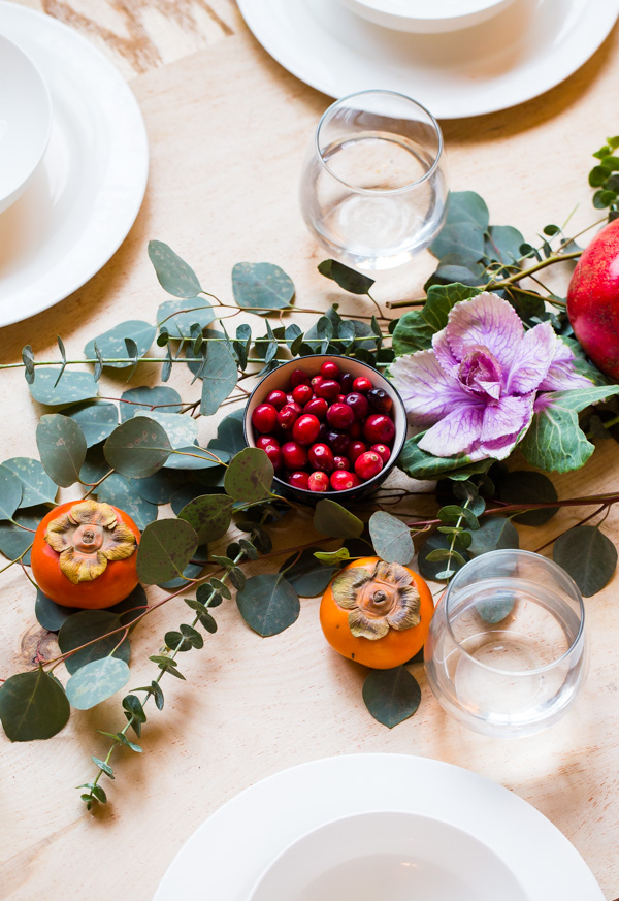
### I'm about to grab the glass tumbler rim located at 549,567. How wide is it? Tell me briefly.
Probably around 8.3 cm.

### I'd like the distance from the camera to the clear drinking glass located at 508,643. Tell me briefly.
Estimated at 67.9 cm.

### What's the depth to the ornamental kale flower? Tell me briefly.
68.4 cm or so.

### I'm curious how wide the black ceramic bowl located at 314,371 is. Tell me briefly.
My estimate is 9.7 cm.

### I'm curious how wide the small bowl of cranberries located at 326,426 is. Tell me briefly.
Roughly 9.9 cm.

